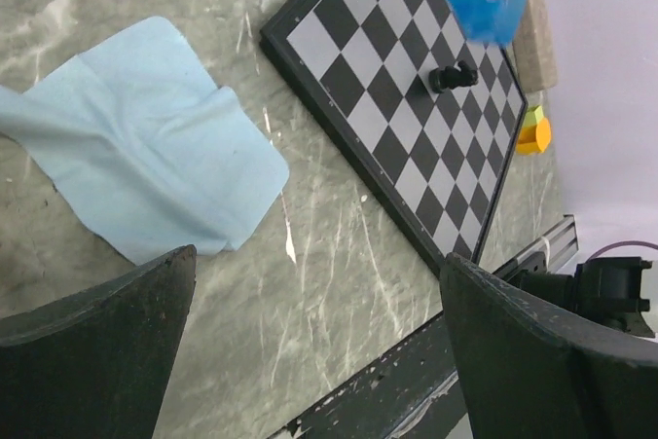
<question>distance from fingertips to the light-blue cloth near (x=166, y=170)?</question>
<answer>125 millimeters</answer>
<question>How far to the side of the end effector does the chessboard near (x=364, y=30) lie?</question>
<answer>right by 28 millimeters</answer>
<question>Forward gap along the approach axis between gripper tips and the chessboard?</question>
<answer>237 millimeters</answer>
